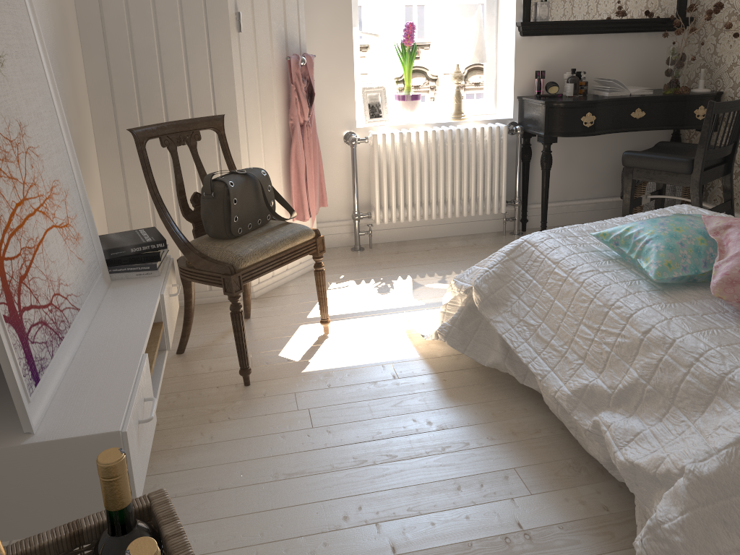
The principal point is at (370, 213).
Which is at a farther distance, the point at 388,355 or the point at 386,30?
the point at 386,30

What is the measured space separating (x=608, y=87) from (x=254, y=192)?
2230mm

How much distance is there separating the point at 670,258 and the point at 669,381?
16.1 inches

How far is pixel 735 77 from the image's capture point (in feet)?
11.6

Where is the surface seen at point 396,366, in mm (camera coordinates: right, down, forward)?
(98, 569, 2365)

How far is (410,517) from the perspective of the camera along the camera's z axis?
5.31ft

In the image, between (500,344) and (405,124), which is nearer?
(500,344)

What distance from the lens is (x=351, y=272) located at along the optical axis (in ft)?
10.9

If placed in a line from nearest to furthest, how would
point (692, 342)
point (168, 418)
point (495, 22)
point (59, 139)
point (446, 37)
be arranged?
point (692, 342), point (59, 139), point (168, 418), point (446, 37), point (495, 22)

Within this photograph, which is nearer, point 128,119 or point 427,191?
point 128,119

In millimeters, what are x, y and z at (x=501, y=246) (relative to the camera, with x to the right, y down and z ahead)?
(757, 189, 3680)

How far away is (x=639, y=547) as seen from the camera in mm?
1169

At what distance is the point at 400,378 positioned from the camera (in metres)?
2.28

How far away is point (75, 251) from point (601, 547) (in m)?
1.55

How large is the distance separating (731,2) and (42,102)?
11.5 feet

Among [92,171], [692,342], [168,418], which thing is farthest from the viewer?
[92,171]

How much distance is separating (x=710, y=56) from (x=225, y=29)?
2.79 metres

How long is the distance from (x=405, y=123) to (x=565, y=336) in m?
2.13

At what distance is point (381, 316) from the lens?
2.80 m

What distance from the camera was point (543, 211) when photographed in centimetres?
364

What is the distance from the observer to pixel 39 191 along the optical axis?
158 cm

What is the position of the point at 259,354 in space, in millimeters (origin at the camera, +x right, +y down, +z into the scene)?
(-434, 552, 2493)

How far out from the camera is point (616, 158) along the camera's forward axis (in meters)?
4.01
